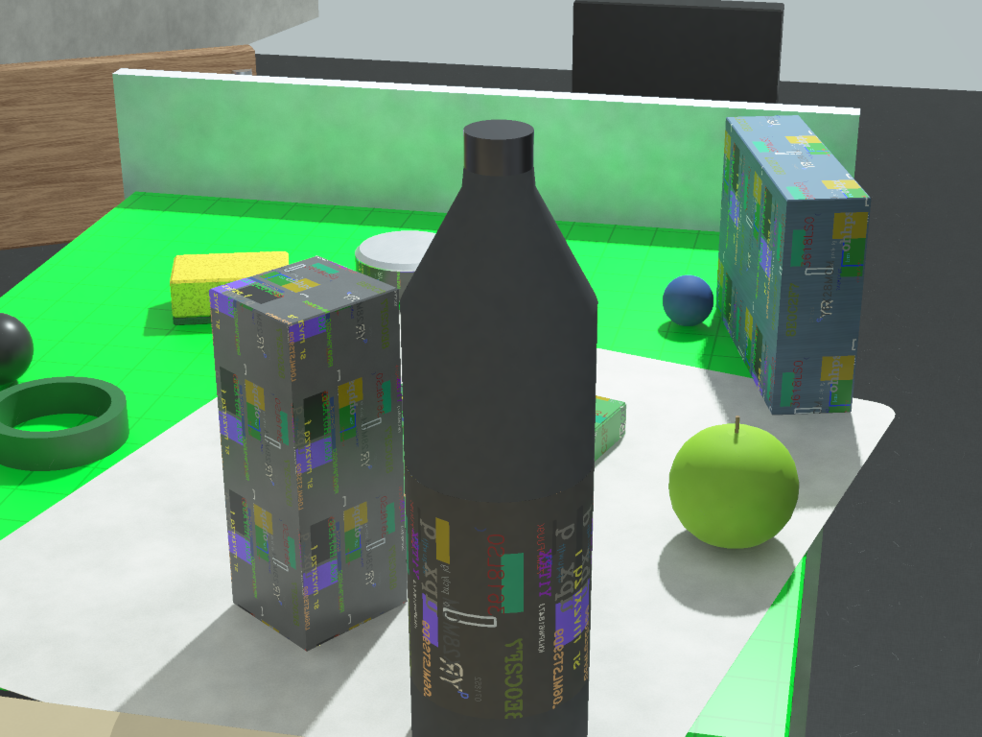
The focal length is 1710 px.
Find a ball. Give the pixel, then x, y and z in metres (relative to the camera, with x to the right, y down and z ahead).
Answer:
(688, 300), at (0.150, -0.051, 1.302)

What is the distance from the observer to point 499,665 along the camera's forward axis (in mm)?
786

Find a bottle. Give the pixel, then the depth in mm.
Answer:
(499, 458), 742 mm

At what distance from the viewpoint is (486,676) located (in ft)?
2.59

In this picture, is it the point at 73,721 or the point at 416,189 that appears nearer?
the point at 73,721

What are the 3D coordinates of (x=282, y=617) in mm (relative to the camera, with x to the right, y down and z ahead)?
(-113, 135, 928)

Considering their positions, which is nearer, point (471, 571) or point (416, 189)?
point (471, 571)

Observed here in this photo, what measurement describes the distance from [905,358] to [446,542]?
284.2 cm

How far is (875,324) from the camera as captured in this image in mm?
3633

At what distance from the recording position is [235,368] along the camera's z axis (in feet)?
2.92

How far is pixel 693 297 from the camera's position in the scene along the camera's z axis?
1.30 metres

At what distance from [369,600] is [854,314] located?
0.41 m

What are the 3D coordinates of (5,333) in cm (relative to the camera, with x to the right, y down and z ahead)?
(-34.2, -2.5, 120.6)

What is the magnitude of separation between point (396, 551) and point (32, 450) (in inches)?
11.65

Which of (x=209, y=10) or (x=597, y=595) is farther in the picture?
(x=209, y=10)

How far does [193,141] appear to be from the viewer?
62.82 inches

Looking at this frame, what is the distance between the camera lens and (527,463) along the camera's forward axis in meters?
0.74

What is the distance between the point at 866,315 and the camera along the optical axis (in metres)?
3.68

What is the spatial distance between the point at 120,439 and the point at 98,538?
0.401 feet
